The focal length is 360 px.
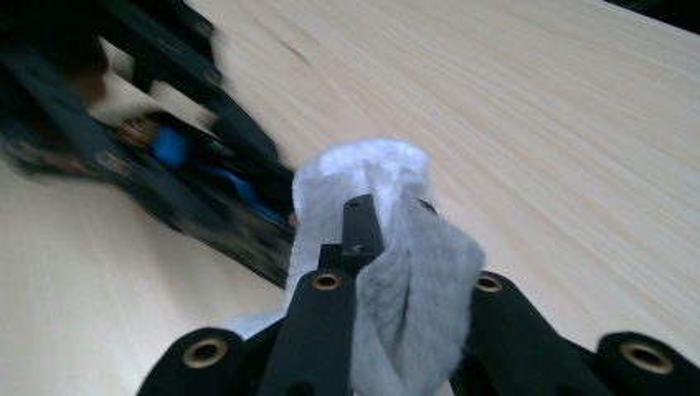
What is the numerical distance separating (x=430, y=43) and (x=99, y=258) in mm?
300

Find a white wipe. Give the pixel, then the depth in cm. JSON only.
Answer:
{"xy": [397, 248], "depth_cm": 8.1}

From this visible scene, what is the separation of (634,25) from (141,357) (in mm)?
486

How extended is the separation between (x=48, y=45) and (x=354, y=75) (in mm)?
202

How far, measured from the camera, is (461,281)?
0.069 meters

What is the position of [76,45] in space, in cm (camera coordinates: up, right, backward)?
(6.2, -11.1, -14.5)

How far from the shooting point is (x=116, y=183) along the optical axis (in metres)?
0.132

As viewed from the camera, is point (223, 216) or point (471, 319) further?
point (223, 216)

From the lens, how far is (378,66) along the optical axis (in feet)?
0.981

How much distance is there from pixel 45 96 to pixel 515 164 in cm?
23.4

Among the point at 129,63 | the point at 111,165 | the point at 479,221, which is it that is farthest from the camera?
the point at 479,221

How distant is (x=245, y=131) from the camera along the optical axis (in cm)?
15.6

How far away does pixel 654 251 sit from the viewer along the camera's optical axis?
0.616 ft

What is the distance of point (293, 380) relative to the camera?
0.157 ft

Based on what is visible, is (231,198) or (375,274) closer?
(375,274)

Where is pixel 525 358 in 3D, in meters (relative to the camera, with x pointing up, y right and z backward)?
(-0.023, 0.025, -0.051)

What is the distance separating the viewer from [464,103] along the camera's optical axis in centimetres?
26.8

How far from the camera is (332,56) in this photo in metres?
0.308
